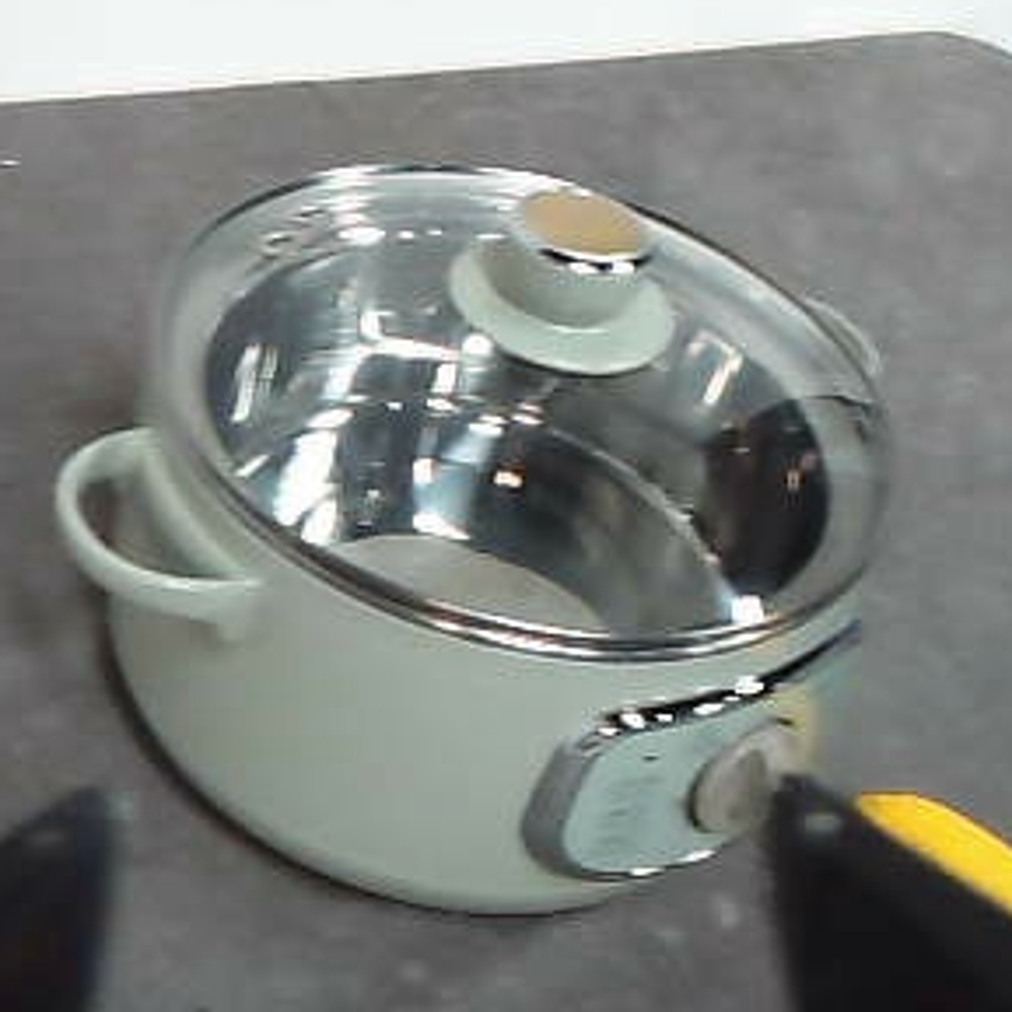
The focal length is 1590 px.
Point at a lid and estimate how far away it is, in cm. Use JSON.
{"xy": [495, 477], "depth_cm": 60.6}
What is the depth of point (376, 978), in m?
0.484
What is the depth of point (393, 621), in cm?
41.4
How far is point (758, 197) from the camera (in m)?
0.903
